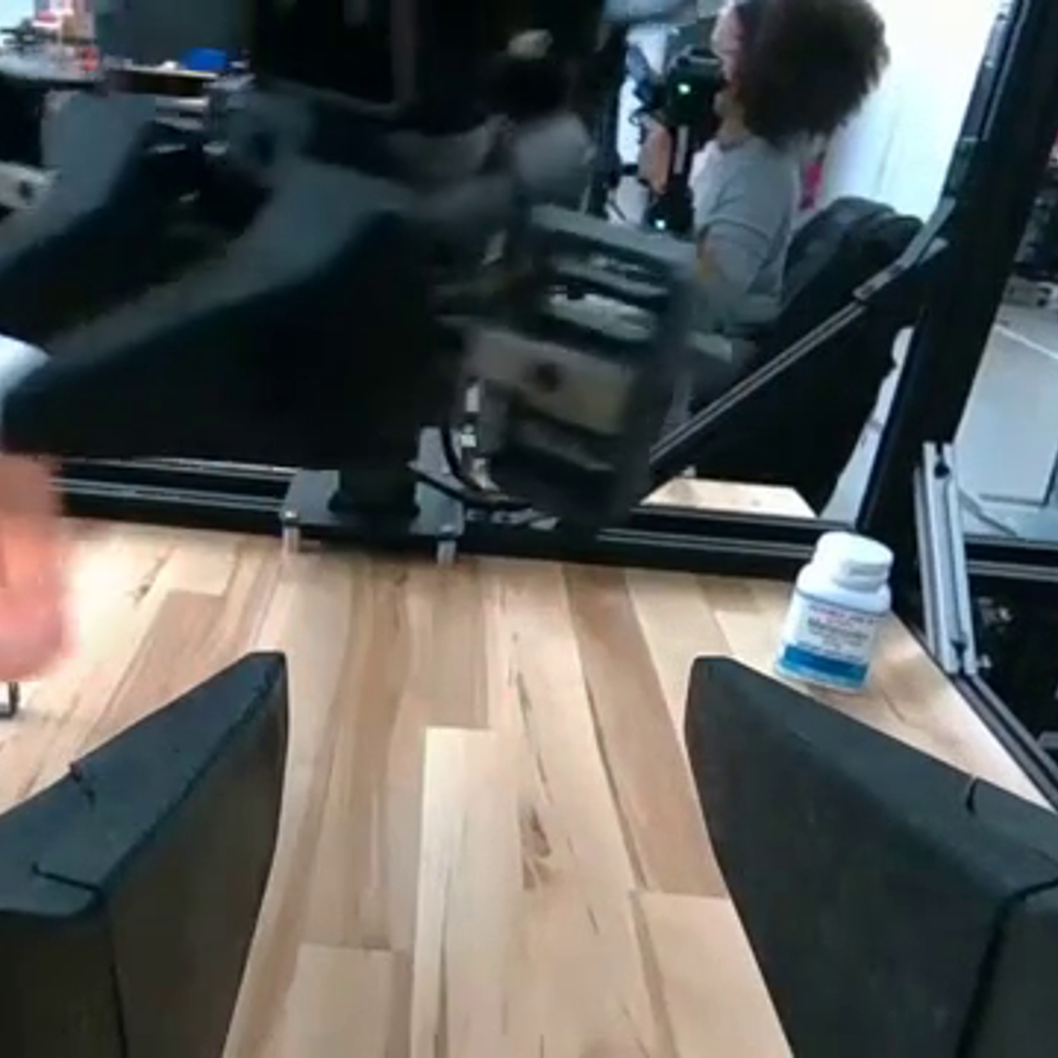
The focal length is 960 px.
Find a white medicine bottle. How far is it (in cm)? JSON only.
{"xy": [841, 589], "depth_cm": 55.8}
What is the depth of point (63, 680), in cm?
51.8
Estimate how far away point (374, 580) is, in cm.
65.5
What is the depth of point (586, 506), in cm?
20.8
